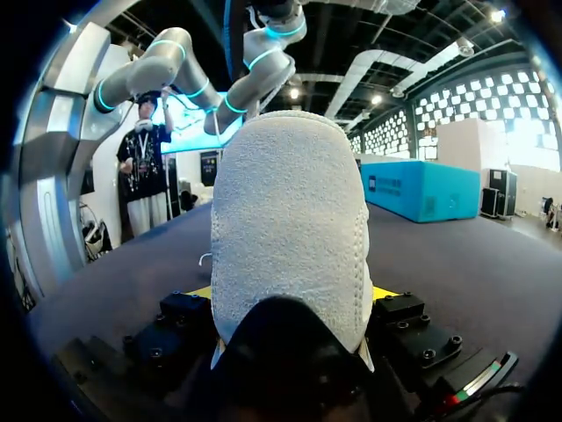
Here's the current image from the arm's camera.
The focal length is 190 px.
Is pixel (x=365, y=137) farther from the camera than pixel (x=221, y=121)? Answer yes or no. Yes.
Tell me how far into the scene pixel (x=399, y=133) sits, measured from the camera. 5.55m.
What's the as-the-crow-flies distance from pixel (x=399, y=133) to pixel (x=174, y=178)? 7.07m.
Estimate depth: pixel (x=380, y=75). 4.20m.
